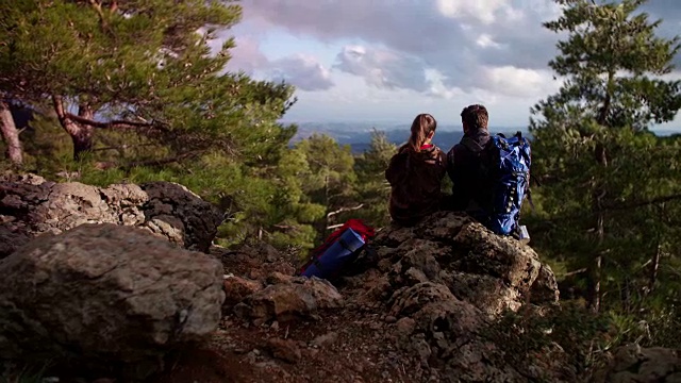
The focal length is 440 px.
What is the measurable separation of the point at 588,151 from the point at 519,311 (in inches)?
372

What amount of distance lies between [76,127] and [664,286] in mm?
11884

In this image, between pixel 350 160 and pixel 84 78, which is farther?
pixel 350 160

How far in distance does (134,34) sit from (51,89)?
1653 millimetres

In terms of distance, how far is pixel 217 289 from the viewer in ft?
9.18

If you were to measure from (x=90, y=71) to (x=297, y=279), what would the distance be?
5.01 m

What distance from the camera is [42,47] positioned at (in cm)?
643

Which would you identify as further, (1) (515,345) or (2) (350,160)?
(2) (350,160)

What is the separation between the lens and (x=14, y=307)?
2.49m

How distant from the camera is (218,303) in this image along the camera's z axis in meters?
2.76

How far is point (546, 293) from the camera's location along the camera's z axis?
16.7ft

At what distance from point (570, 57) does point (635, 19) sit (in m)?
1.79

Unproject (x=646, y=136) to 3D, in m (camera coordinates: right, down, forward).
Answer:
(6.60, -1.18, 9.55)

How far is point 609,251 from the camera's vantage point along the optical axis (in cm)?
1093

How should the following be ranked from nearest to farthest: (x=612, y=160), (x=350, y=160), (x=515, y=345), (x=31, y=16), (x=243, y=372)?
(x=243, y=372)
(x=515, y=345)
(x=31, y=16)
(x=612, y=160)
(x=350, y=160)

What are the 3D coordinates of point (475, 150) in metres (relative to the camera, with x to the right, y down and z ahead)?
(1.50, -0.46, 4.95)

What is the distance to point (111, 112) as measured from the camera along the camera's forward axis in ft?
26.7

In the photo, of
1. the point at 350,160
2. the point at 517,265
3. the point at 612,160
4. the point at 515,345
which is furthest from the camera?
the point at 350,160

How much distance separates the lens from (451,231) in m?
5.09

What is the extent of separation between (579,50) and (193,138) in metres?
10.5

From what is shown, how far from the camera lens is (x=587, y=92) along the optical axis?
12.0 m

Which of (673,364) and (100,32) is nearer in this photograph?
(673,364)

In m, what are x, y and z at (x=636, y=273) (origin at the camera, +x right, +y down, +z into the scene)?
(8.19, 2.28, 12.24)
